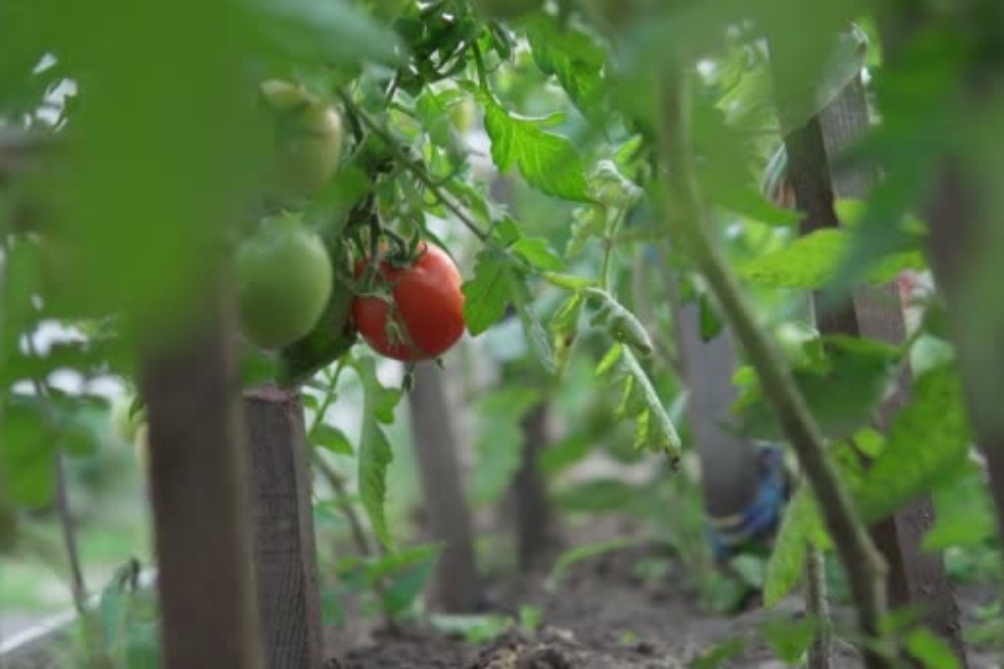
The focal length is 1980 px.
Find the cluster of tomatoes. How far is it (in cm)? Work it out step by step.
Position in the image: (308, 268)
Edges: (263, 87), (404, 358)
Apparent size = √((404 - 263)² + (358 - 87)²) = 305 px
Real size ≈ 14.5 cm
Depth = focal length · real size / apparent size = 1980 · 14.5 / 305 = 94.1 cm
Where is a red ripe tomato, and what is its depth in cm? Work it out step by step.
Position in the image: (413, 308)
Edges: (374, 349), (455, 265)
Apparent size = √((455 - 374)² + (349 - 265)²) = 117 px
Real size ≈ 6.4 cm
Depth = focal length · real size / apparent size = 1980 · 6.4 / 117 = 108.3 cm
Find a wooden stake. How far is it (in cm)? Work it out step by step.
Position in the image: (443, 493)
Edges: (423, 364), (462, 611)
Apparent size = √((462 - 423)² + (611 - 364)²) = 250 px
Real size ≈ 28.0 cm
Depth = focal length · real size / apparent size = 1980 · 28.0 / 250 = 221.8 cm
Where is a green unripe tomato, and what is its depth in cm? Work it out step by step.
Position in the image: (282, 282)
Edges: (273, 347), (290, 218)
Apparent size = √((290 - 273)² + (347 - 218)²) = 130 px
Real size ≈ 6.1 cm
Depth = focal length · real size / apparent size = 1980 · 6.1 / 130 = 92.9 cm
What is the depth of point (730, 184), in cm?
83.4
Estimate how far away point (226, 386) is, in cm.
81.1
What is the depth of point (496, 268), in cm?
107.6
